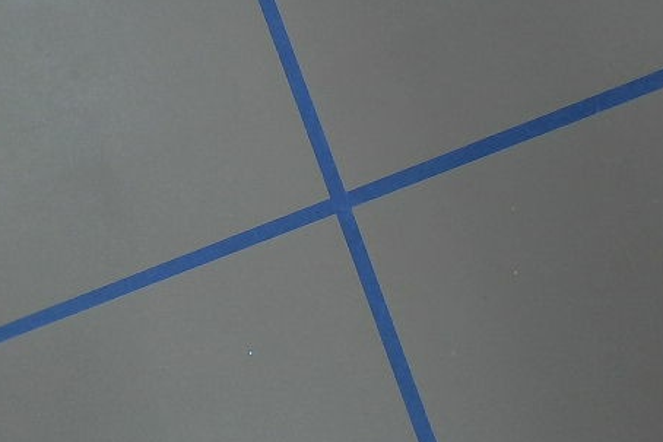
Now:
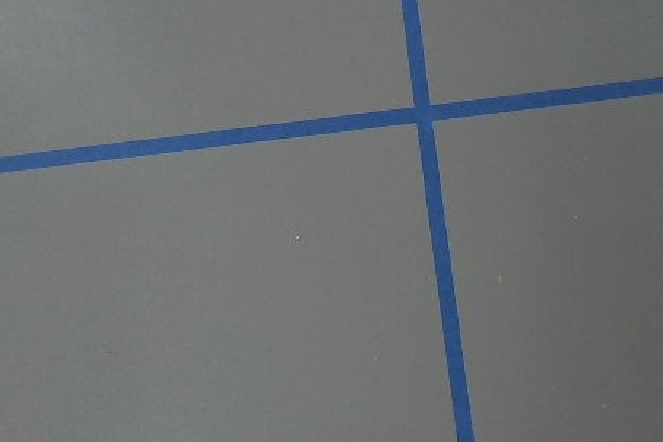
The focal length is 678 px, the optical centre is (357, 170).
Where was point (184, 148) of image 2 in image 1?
[130, 289]
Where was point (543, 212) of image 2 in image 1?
[483, 275]
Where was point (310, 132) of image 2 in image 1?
[239, 247]
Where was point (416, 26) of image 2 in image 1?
[314, 119]
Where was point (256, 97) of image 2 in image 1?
[182, 225]
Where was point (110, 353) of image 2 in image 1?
out of view
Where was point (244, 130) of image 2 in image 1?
[179, 260]
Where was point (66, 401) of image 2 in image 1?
out of view
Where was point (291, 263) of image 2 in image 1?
[250, 378]
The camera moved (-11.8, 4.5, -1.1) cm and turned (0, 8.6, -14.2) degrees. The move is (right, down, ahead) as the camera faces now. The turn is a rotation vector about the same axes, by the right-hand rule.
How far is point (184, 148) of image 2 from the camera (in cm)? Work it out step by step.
Same point in image 1: (130, 289)
Lens distortion: small
Without the rotation = (130, 289) rotated by (0, -8.6, 14.2) degrees = (-14, 221)
Shift in x = -14 - 184 = -198 px
Pixels from centre = -14 - 357 = -371 px
Depth = (focal length × move right - pixels from centre × move ahead) / shift = (678 × (-11.8) - (-371) × (-1.1)) / (-198) = (-8000.4 - 408.1) / (-198) = -8408.5 / (-198) = 42.5 cm
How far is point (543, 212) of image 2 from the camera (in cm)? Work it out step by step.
Same point in image 1: (483, 275)
Lens distortion: small
Without the rotation = (483, 275) rotated by (0, -8.6, 14.2) degrees = (352, 288)
Shift in x = 352 - 543 = -191 px
Pixels from centre = 352 - 357 = -5 px
Depth = (focal length × move right - pixels from centre × move ahead) / shift = (678 × (-11.8) - (-5) × (-1.1)) / (-191) = (-8000.4 - 5.5) / (-191) = -8005.9 / (-191) = 41.9 cm
